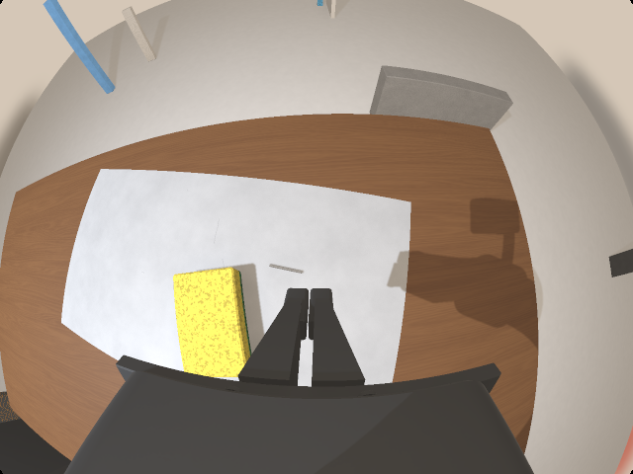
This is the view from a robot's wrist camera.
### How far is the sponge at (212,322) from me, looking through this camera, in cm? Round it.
Approximately 22 centimeters.

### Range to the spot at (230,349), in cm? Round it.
About 22 centimeters from the camera.

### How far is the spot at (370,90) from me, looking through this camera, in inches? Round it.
It's about 52 inches away.

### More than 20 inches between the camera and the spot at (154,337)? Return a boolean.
False

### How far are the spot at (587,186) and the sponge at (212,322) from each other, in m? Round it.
Best guess: 2.87 meters.

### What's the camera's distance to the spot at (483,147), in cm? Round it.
Depth: 32 centimeters.

